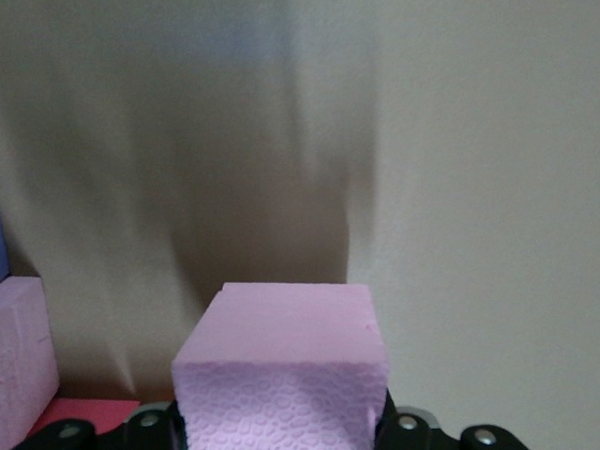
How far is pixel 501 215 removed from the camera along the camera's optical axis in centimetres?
19.1

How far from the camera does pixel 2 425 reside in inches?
6.25

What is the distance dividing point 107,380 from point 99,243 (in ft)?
0.237

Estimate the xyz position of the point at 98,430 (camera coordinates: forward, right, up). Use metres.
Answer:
(0.191, -0.094, -0.095)

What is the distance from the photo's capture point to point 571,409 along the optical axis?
9.17 inches

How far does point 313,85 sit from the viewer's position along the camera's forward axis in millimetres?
167

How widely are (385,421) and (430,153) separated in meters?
0.112

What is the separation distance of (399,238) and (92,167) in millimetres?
134

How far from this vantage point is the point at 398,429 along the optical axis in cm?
10.9

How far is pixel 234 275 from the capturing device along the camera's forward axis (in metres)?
0.190

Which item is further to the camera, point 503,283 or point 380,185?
point 503,283

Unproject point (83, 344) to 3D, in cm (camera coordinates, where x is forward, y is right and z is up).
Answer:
(19.6, -10.2, -5.6)

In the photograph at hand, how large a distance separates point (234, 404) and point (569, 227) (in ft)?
0.578

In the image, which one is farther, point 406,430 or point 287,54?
point 287,54

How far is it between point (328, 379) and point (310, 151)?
0.096 meters

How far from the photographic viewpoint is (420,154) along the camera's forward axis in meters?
0.179

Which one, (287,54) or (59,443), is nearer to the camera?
(59,443)

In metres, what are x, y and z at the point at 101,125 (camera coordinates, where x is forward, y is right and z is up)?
(0.166, -0.078, 0.039)

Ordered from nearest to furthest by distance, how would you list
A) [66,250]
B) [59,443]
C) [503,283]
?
[59,443]
[66,250]
[503,283]

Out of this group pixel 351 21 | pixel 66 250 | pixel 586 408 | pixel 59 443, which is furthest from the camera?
pixel 586 408

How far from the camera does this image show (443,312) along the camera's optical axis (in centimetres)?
20.5

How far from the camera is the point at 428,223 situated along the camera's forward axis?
18.9 cm

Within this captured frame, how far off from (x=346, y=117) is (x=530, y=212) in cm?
9.9
